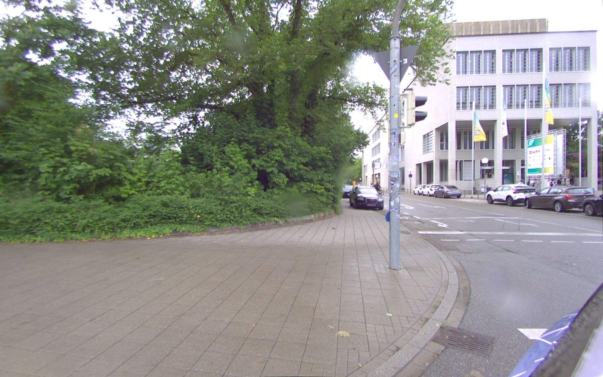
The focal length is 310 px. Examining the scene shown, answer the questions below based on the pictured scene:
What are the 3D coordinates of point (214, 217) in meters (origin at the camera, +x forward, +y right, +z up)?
(9.24, -2.48, -0.93)

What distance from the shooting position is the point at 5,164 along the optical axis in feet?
29.4

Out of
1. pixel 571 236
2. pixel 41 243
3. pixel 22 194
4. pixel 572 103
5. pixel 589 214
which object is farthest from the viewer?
pixel 572 103

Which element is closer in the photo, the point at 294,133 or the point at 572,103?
the point at 294,133

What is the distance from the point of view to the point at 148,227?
8228 mm

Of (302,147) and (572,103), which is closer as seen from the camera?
(302,147)

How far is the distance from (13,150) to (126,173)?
143 inches

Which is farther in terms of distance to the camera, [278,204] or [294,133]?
[294,133]

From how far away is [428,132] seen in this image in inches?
1850

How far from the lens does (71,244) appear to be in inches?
280

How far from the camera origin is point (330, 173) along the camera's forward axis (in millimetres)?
15017

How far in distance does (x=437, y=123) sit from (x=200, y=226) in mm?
41538

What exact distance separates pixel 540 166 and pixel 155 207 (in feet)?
95.9

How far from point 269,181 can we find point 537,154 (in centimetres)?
2514

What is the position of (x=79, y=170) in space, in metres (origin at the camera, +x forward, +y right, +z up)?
(7.91, -5.54, 0.35)

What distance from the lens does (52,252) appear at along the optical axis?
248 inches

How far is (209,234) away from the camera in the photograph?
28.9 feet

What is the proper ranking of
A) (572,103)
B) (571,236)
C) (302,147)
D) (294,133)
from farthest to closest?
(572,103) → (294,133) → (302,147) → (571,236)

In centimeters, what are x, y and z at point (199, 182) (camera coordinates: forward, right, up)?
(978, -307, 8)

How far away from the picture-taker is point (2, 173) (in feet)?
29.1

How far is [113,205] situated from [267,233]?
428cm

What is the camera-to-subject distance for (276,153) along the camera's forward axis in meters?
11.3

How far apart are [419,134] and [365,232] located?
46.1 m
